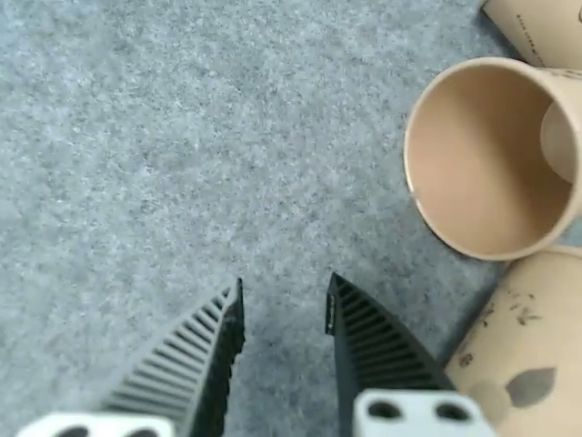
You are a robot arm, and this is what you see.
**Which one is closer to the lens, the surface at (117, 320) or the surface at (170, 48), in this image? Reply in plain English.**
Of the two, the surface at (117, 320) and the surface at (170, 48), the one nearest the camera is the surface at (117, 320).

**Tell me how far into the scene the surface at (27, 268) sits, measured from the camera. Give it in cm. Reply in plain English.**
Judging by eye, the surface at (27, 268) is 18.7 centimetres from the camera.

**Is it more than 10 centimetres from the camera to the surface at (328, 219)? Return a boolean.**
true

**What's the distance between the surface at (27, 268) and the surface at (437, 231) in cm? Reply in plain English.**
Between the surface at (27, 268) and the surface at (437, 231), the distance is 18.4 centimetres.

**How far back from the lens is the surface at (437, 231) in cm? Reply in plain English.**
The photo places the surface at (437, 231) at a depth of 18.5 centimetres.

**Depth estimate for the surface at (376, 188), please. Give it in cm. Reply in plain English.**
Looking through the camera, the surface at (376, 188) is about 19.2 centimetres away.

